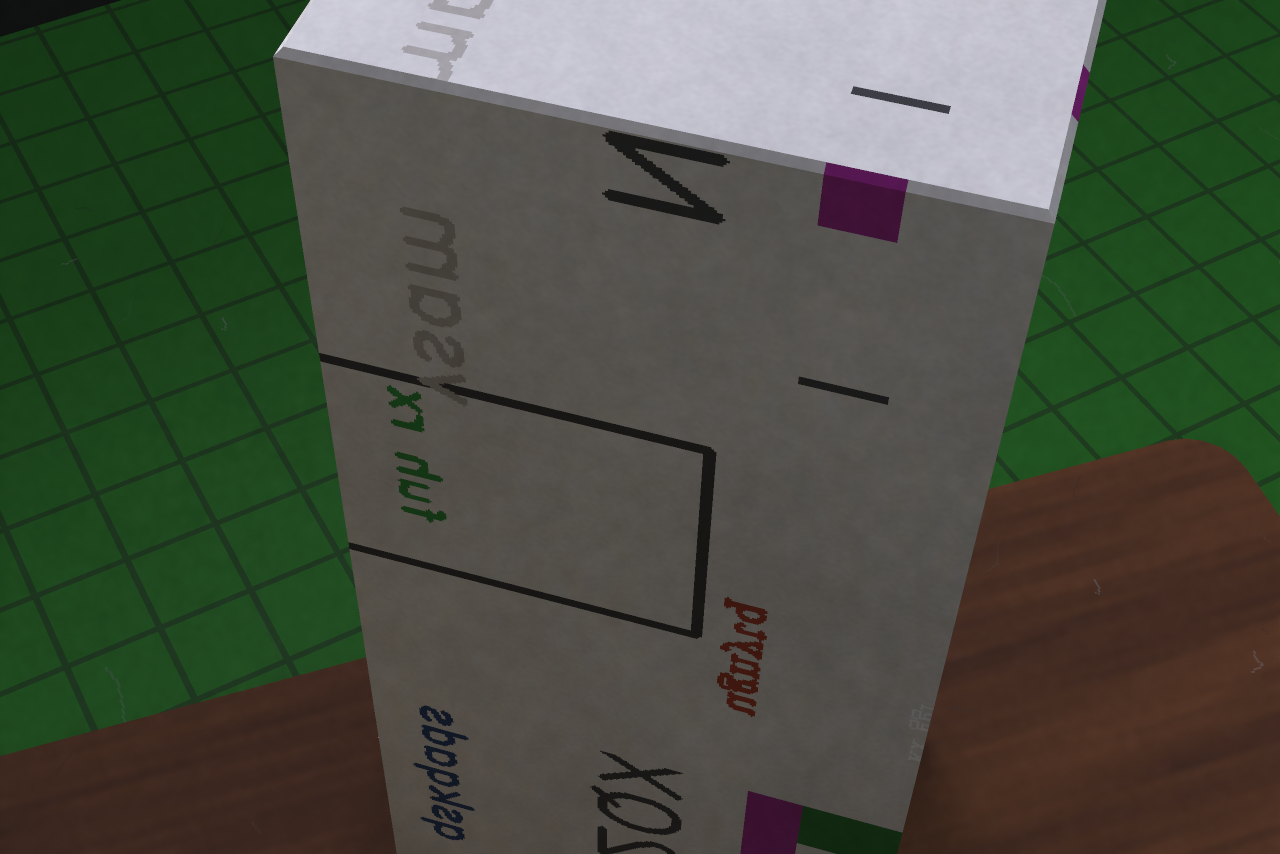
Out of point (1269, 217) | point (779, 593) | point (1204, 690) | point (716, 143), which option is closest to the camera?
point (716, 143)

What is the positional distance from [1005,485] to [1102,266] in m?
0.076

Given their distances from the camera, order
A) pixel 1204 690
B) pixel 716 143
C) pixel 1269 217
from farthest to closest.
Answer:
1. pixel 1269 217
2. pixel 1204 690
3. pixel 716 143

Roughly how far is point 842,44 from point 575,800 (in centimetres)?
13.0

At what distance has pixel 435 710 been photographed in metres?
0.270

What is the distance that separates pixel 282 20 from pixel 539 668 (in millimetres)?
310

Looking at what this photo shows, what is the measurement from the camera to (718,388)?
0.203 metres

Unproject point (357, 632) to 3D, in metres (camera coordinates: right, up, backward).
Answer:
(-0.057, -0.041, -0.392)

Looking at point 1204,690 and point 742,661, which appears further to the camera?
point 1204,690

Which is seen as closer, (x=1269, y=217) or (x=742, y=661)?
(x=742, y=661)

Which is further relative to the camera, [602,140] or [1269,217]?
[1269,217]

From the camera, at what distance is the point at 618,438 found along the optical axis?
8.42 inches

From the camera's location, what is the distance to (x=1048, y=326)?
0.451 metres

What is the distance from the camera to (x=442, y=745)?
0.277 metres

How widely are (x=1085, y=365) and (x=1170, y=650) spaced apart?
7.9 cm

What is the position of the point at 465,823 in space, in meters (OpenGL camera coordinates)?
(-0.026, -0.060, -0.292)

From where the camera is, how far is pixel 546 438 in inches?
8.57

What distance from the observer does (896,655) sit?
0.750 feet

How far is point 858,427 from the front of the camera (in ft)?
0.660

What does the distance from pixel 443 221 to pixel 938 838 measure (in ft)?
0.679

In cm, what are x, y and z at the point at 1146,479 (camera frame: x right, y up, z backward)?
(10.9, -1.1, -42.0)

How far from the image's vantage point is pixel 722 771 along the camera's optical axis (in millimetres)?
260
